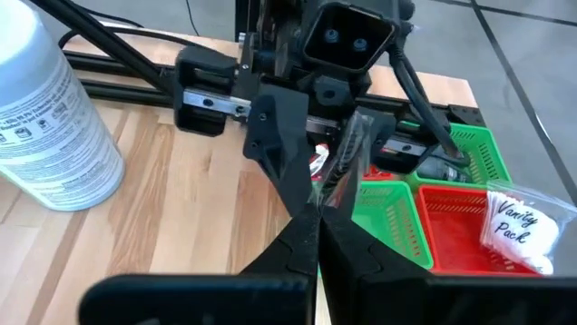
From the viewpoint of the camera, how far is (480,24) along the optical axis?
2606mm

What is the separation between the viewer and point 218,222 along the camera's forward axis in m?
0.382

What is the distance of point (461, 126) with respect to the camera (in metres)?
0.466

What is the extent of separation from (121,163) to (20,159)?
122 millimetres

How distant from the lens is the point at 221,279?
0.116ft

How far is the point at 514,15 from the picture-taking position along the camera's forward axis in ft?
9.214

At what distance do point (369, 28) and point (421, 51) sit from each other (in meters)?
2.425

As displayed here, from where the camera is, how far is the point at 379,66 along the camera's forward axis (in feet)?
1.960

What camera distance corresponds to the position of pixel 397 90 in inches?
22.40

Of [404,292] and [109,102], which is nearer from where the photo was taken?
[404,292]

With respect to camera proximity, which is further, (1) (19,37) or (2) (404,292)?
(1) (19,37)

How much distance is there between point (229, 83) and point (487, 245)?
411 millimetres

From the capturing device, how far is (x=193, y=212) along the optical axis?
0.384 meters

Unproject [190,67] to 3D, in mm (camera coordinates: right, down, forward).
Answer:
(-60, -57, 179)

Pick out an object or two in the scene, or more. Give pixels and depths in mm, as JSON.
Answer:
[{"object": "red bin", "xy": [454, 240], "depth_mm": 418}]

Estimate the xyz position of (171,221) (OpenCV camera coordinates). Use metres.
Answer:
(-0.148, 0.075, 0.373)

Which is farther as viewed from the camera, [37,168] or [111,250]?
[111,250]

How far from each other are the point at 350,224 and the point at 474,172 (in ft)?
1.588
